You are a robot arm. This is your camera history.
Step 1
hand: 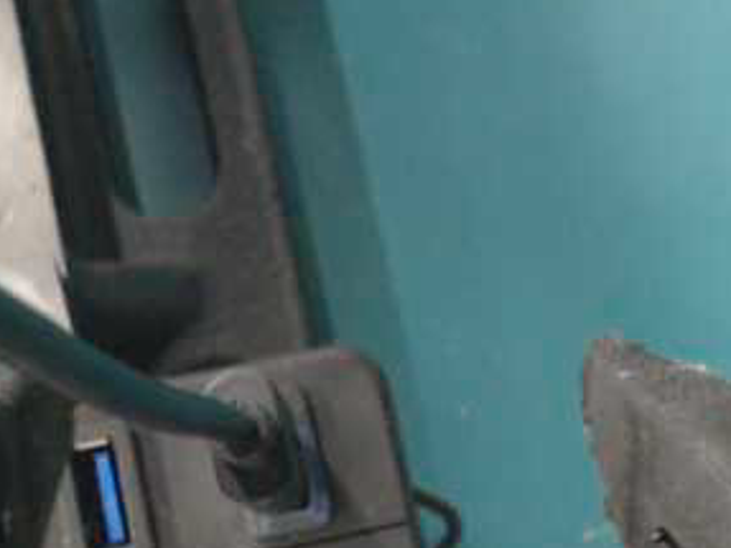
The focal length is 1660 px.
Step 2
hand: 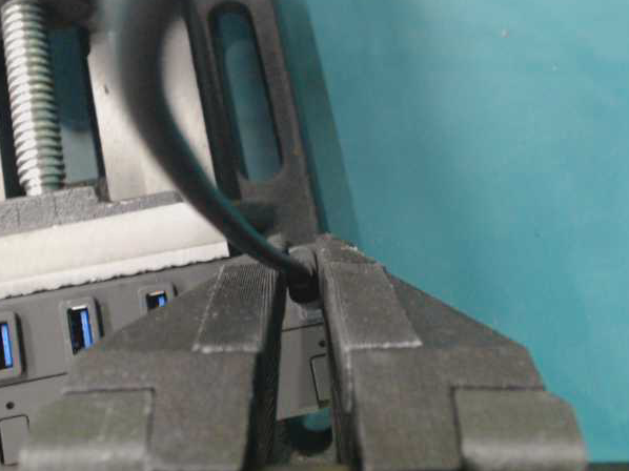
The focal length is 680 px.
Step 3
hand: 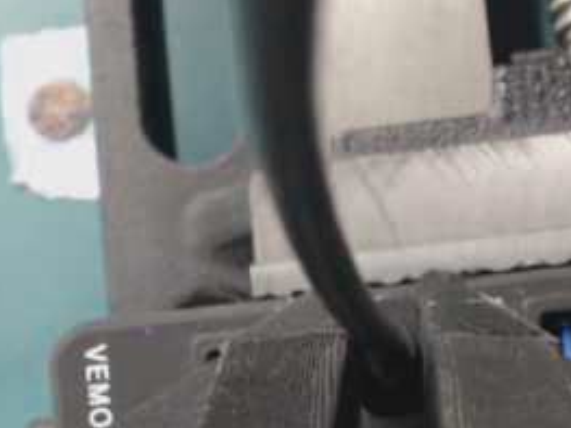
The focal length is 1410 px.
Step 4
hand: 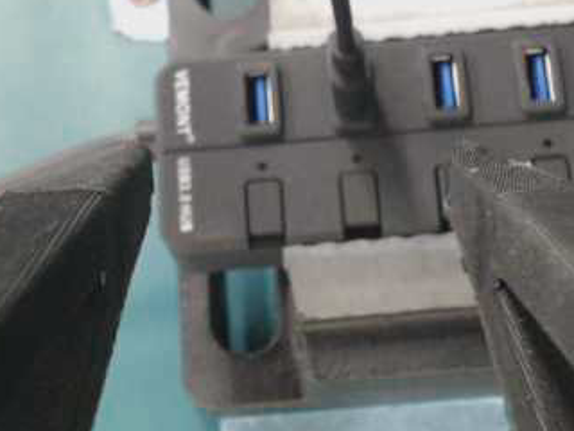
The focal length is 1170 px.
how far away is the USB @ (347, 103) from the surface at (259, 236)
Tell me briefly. 34 mm or so.
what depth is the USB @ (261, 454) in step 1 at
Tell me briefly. Approximately 164 mm.
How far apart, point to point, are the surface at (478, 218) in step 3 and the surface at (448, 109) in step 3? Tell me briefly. 33 mm or so.
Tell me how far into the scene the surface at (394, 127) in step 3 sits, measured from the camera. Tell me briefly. I'd say 189 mm.
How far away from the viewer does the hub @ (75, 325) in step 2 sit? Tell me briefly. 180 mm from the camera.
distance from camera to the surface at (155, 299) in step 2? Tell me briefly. Maybe 185 mm.
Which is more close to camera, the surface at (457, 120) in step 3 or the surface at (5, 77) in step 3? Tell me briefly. I'd say the surface at (457, 120) in step 3.
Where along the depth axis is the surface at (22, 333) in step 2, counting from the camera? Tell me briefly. Depth: 178 mm.
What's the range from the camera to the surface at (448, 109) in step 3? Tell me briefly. That's 208 mm.
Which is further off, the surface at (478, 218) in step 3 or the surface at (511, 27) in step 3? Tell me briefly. The surface at (511, 27) in step 3 is farther.
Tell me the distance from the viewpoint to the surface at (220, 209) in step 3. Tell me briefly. It's roughly 227 mm from the lens.
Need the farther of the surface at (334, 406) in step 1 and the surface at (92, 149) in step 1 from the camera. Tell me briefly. Looks like the surface at (92, 149) in step 1.
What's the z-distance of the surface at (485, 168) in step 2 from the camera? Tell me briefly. 254 mm, roughly.
